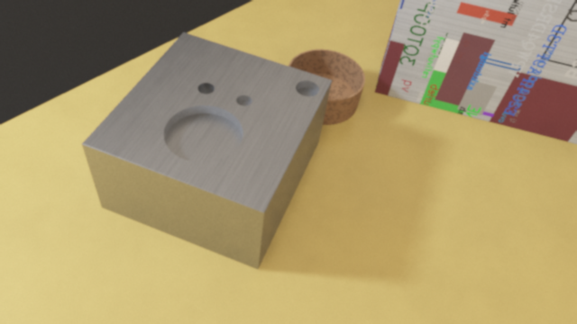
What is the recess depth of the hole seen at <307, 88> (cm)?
0.8 centimeters
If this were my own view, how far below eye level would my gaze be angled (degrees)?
50 degrees
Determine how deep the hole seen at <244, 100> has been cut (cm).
0.5 centimeters
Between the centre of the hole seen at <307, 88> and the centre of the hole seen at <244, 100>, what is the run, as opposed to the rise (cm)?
5.1 centimeters
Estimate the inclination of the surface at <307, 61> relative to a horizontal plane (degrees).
89 degrees
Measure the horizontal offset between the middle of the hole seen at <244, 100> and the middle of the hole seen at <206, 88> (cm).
3.1 centimeters
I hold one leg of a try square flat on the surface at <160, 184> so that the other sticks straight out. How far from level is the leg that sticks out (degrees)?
0 degrees
